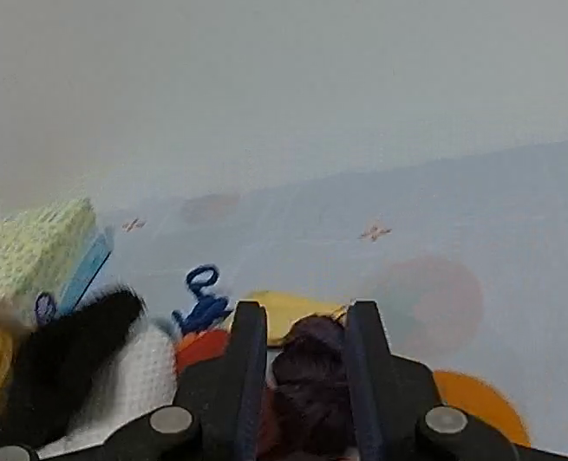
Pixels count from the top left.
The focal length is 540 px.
Tell me if the dark purple yarn ball at (311, 385) is farther away than the spot at (184, 144). Yes or no? Answer: No
Answer this for the image: the spot at (516, 29) closer to the camera than the spot at (159, 174)? Yes or no? Answer: Yes
Give me the range from the camera to the spot at (405, 20). Answer: 0.351 meters
Are the camera and the spot at (300, 347) separated by more than 0.3 meters? Yes or no? Answer: No
